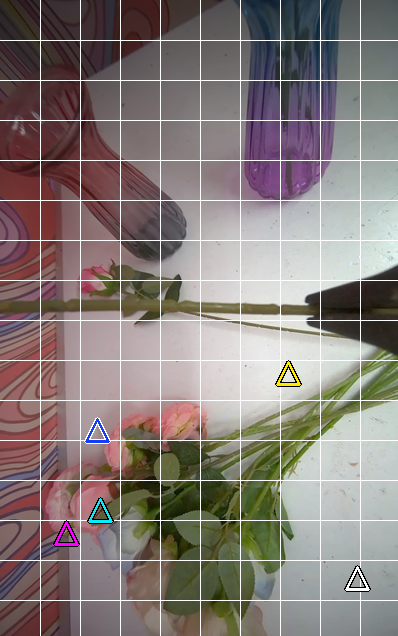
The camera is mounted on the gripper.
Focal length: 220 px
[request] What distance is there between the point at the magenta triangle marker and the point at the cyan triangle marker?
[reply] roughly 17 cm
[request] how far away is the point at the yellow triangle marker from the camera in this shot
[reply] roughly 30 cm
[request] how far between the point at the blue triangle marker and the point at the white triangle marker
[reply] roughly 36 cm
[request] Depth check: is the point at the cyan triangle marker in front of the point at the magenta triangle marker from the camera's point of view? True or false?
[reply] true
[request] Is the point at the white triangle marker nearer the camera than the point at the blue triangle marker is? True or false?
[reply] true
